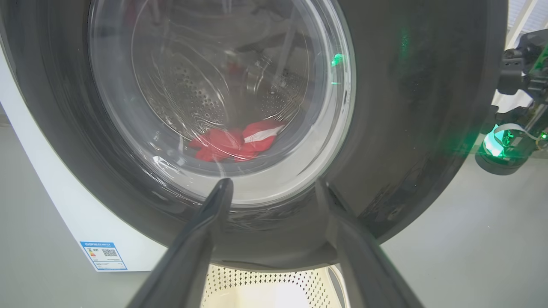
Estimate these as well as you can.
### Tell me how far into the scene the point at [239, 83] sits, measured from the camera. I need it in mm.
348

### What is the Euclidean distance between the point at [109, 185] and the point at [126, 34]? I need it in mm.
214

### Find the depth of the point at [135, 114]. I need it in mm.
311

### Compared with the point at [215, 70], is the point at [280, 282] closer to the camera? Reply YES or NO.
NO

### Give the depth of the point at [134, 117] relative to the camera. I need it in mm.
311

### Estimate how far from the lens the point at [126, 34] is. I need it in mm.
256

### how far is it the point at [135, 114] to the point at [239, 83]
I need it in mm.
168

### Checking: how far is the point at [109, 185] from my camera right now? I need it in mm.
308

